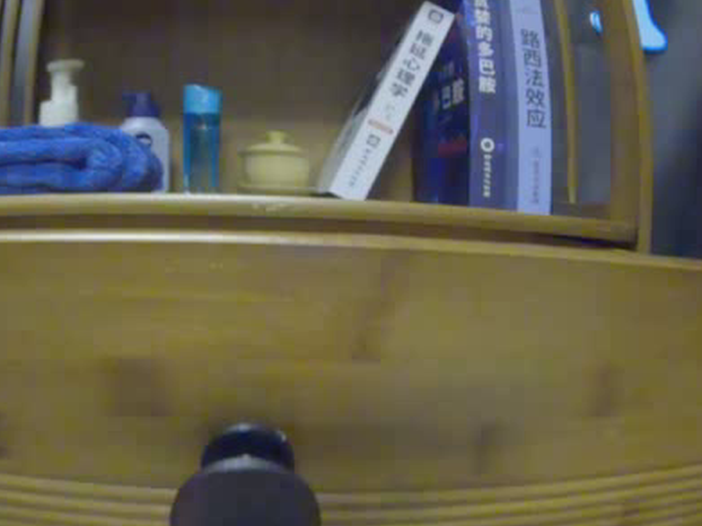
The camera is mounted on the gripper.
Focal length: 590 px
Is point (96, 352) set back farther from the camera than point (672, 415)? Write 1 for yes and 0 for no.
0
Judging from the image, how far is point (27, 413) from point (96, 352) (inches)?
1.2
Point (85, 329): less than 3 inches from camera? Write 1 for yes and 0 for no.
0
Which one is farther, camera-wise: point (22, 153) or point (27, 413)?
point (22, 153)
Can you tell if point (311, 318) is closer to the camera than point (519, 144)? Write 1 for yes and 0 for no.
1
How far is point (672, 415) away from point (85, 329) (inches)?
8.0
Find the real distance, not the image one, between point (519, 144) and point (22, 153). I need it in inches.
16.0
